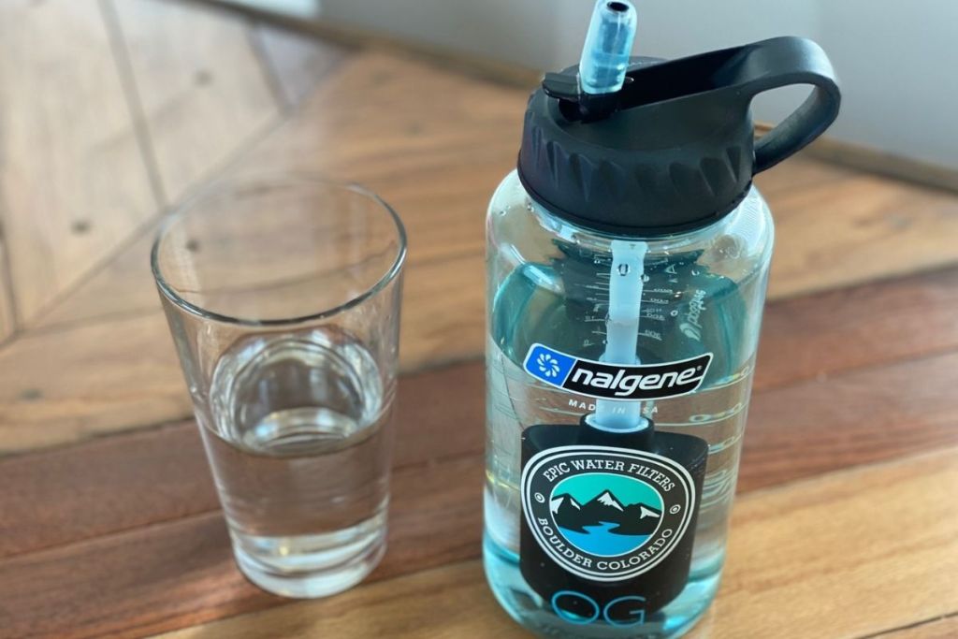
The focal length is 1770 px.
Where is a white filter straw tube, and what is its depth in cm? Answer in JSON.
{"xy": [624, 331], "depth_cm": 56.9}
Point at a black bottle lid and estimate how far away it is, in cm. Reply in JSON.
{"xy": [668, 137], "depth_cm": 52.0}
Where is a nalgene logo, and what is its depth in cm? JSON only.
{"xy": [615, 374], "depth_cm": 55.9}
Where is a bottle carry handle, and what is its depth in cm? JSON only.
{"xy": [720, 91], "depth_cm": 51.7}
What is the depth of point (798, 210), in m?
0.83
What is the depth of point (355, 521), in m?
0.65
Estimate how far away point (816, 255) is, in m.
0.80
